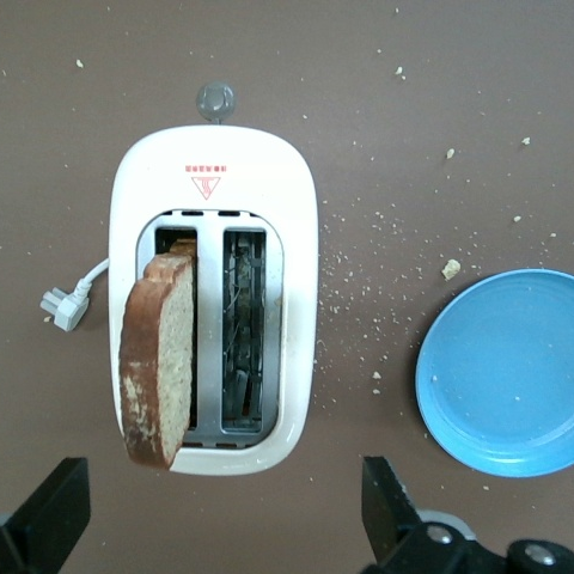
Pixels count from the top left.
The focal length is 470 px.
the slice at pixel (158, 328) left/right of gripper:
left
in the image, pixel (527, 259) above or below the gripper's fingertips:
above
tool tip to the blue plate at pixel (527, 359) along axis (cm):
27.1
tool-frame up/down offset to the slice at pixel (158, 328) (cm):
up by 4.1
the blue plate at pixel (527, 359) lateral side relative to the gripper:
right
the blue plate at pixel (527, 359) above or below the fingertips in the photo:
above
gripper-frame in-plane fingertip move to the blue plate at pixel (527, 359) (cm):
right by 26.7 / down by 2.6
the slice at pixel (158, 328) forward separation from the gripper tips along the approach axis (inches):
2.0
